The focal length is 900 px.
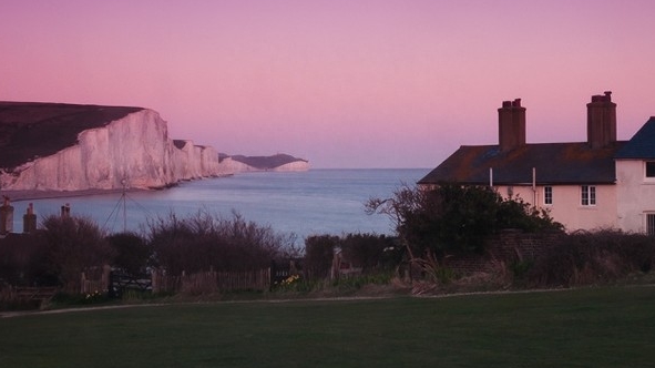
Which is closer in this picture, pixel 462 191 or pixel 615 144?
pixel 462 191

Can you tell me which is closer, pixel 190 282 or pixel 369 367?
pixel 369 367

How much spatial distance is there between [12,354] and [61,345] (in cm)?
111

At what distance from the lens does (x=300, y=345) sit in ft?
44.9

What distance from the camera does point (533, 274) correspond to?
2591cm

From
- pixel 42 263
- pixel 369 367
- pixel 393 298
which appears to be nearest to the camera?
pixel 369 367

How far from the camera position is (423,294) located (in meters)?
25.4

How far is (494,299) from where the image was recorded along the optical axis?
20659mm

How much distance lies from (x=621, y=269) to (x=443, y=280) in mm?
5227

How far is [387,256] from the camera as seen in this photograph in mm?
39368

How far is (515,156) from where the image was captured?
5588 centimetres

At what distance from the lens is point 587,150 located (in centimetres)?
5389

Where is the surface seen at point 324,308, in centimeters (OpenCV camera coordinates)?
(-7, 287, 2091)

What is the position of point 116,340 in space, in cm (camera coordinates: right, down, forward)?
(-353, 263, 1536)

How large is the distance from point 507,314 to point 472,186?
50.7ft

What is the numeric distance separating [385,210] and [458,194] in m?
4.13

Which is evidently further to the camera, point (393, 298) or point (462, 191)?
point (462, 191)

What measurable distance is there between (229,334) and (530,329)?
5.10 m

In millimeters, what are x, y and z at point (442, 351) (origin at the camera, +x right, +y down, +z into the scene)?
(1567, 2274, 12281)

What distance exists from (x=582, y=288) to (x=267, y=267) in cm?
1853

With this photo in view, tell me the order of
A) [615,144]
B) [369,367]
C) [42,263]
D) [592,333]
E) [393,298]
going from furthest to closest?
[615,144]
[42,263]
[393,298]
[592,333]
[369,367]

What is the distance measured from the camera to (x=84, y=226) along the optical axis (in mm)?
40824

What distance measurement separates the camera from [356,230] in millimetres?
78470
